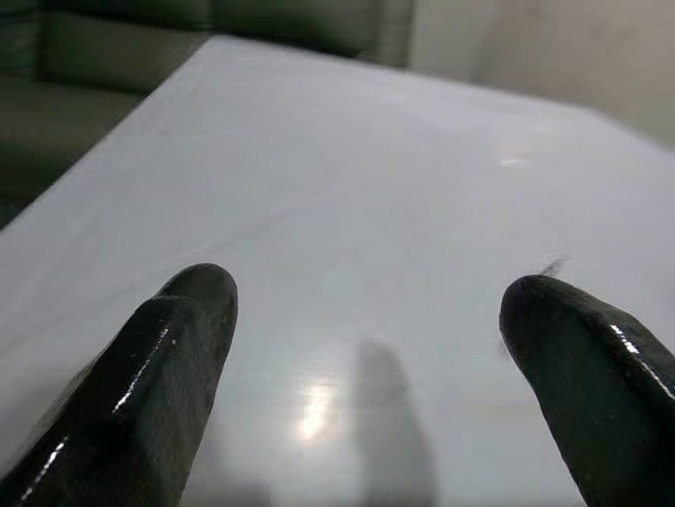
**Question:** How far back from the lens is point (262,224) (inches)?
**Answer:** 9.6

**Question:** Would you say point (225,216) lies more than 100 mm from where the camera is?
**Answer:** yep

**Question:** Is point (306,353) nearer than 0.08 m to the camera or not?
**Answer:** nope

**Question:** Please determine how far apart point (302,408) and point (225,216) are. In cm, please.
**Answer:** 13.3

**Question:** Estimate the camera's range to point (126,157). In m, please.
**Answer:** 0.278

